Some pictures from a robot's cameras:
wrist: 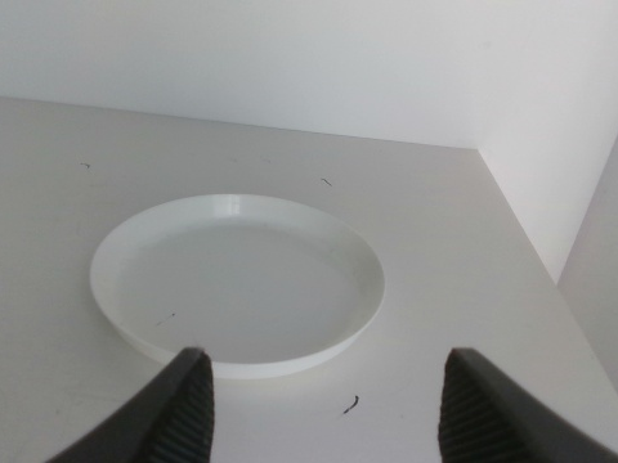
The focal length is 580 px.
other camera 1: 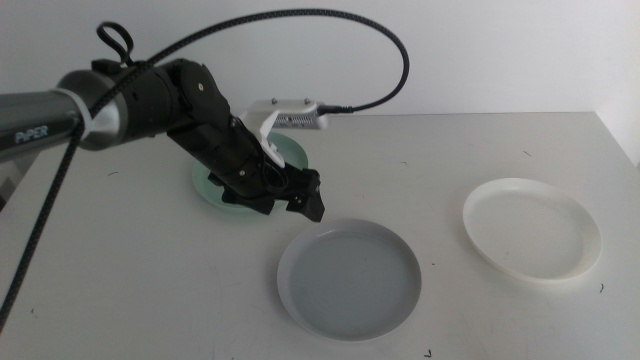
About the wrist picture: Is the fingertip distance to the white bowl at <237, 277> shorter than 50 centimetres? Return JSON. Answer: {"estimate": true}
